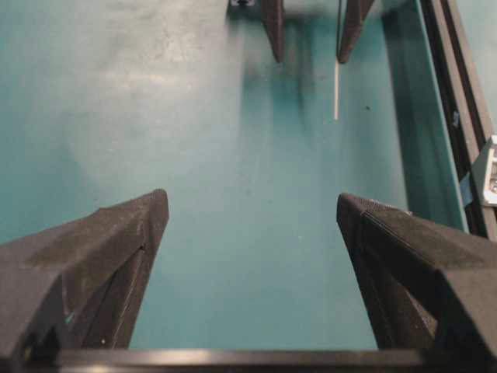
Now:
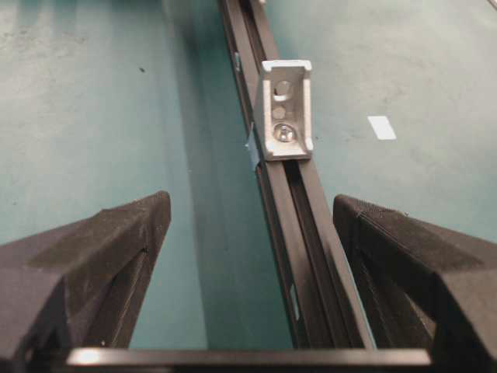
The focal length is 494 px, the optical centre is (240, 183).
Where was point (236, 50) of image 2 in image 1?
[456, 110]
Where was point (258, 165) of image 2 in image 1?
[470, 205]
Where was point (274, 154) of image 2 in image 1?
[489, 202]
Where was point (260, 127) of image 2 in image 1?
[479, 179]
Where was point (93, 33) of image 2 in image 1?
[328, 72]
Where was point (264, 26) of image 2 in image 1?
[477, 90]
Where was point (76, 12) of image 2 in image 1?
[314, 53]
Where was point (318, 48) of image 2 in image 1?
out of view
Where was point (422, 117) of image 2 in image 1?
out of view
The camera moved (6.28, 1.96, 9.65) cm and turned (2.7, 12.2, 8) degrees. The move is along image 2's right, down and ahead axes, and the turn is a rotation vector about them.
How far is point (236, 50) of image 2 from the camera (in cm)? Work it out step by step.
Match in image 1: (456, 110)
Lens distortion: small
With the camera's turn undone = (456, 110) rotated by (-2.7, -12.2, -8) degrees = (330, 117)
Shift in x = 330 - 236 = 94 px
Pixels from centre = 330 - 240 = 90 px
Depth = (focal length · move right - pixels from centre · move ahead) / shift = (494 · 6.28 - 90 · 9.65) / 94 = (3102.32 - 868.5) / 94 = 2233.82 / 94 = 23.8 cm
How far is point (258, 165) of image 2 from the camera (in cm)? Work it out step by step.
Match in image 1: (470, 205)
Lens distortion: small
With the camera's turn undone = (470, 205) rotated by (-2.7, -12.2, -8) degrees = (355, 203)
Shift in x = 355 - 258 = 97 px
Pixels from centre = 355 - 240 = 115 px
Depth = (focal length · move right - pixels from centre · move ahead) / shift = (494 · 6.28 - 115 · 9.65) / 97 = (3102.32 - 1109.75) / 97 = 1992.57 / 97 = 20.5 cm
